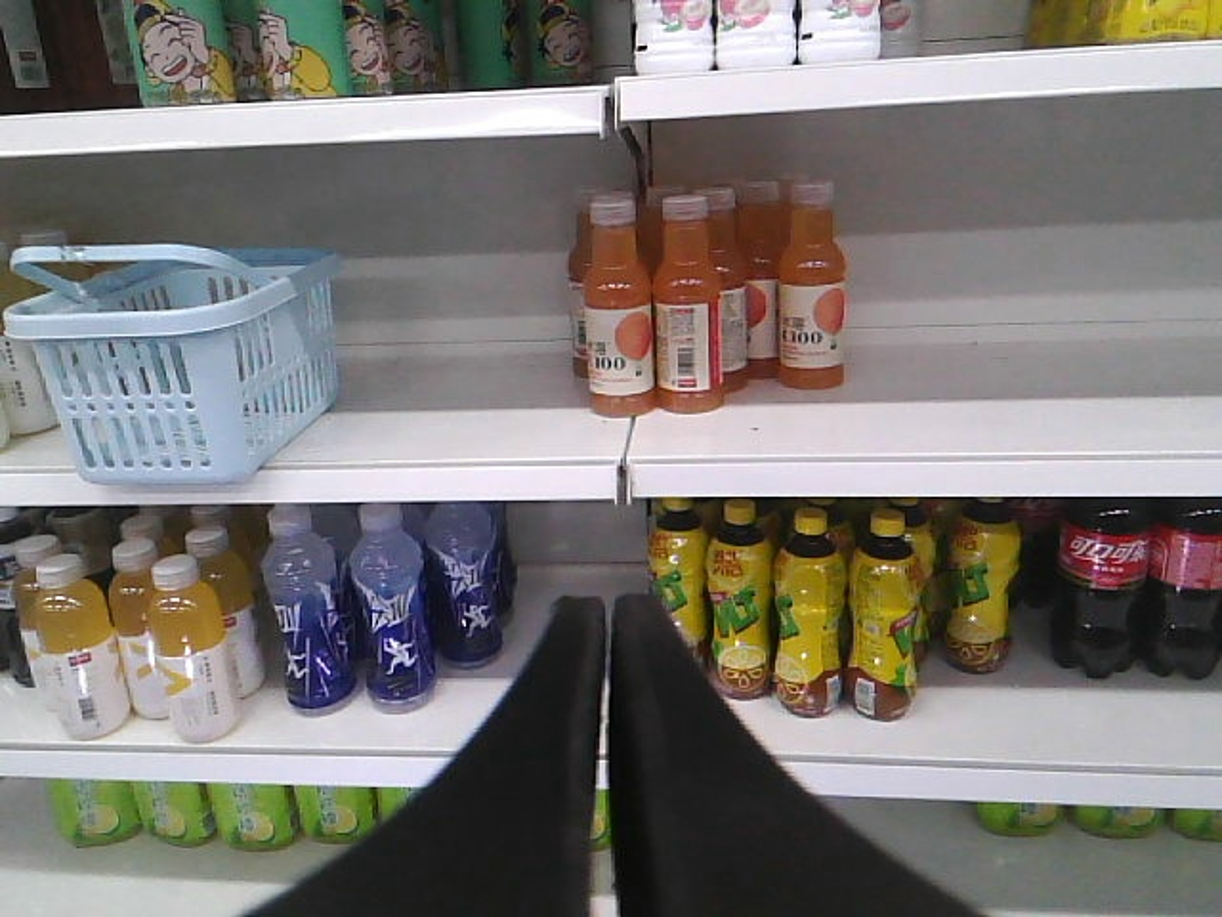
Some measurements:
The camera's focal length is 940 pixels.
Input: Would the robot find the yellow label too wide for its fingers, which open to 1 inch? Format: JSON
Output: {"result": true}
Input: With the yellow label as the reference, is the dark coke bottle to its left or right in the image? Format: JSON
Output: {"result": "right"}
